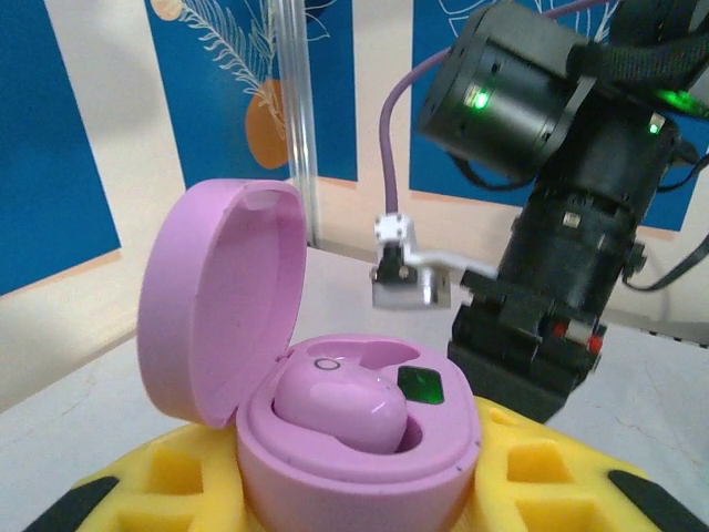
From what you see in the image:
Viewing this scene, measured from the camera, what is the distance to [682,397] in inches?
19.39

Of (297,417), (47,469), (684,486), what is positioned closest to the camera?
(297,417)

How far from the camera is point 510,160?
209 millimetres

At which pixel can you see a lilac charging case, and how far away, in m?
(360, 459), 0.057 m

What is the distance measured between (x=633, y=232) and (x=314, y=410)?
21.1 centimetres

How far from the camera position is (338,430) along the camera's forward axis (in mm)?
62

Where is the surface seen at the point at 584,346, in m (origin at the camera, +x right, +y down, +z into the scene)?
(0.098, 0.035, 0.185)

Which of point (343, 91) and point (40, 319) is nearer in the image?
point (40, 319)

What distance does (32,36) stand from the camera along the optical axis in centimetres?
47.8

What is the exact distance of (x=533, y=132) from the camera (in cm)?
19.9

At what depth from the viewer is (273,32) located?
775 millimetres

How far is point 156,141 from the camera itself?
0.629 m

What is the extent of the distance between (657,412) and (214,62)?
0.764 m

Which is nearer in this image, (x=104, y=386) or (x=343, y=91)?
(x=104, y=386)

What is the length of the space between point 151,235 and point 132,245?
0.033m

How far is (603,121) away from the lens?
0.686ft

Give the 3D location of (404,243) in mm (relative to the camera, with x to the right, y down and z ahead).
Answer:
(28, -13, 248)

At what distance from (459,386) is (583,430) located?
0.461m
